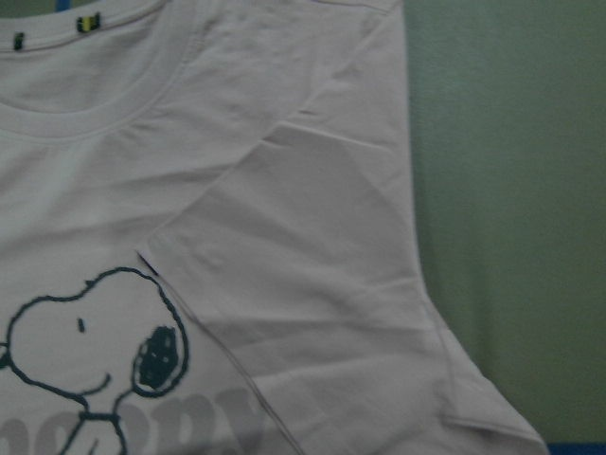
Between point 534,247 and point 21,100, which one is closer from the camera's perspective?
point 534,247

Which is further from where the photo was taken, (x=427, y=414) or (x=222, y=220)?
(x=222, y=220)

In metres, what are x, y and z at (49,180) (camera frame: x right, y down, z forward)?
(-0.162, -0.029, 0.278)

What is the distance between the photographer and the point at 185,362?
0.253m

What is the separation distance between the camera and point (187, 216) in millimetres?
265

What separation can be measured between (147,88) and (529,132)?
9.25 inches

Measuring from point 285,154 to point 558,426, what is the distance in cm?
21.1

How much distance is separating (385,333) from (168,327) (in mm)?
126

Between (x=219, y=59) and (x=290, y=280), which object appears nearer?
(x=290, y=280)

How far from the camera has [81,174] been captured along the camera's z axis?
0.276 m

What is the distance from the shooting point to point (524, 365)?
236 mm

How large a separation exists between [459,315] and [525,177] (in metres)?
0.087

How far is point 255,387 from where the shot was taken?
0.246 metres

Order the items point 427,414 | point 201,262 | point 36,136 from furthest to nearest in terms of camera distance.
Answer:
1. point 36,136
2. point 201,262
3. point 427,414

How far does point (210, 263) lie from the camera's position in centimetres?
25.9

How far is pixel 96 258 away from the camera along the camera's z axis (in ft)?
0.878

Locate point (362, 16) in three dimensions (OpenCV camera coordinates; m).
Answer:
(0.036, -0.131, 0.273)

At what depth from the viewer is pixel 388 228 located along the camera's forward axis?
25.2cm

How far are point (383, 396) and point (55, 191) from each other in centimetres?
23.4

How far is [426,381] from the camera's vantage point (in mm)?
234

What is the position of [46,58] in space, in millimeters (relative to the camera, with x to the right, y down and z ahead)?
(-171, -112, 290)

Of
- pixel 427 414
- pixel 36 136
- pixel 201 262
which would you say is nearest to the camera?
pixel 427 414

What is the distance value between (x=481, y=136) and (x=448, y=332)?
0.375 feet
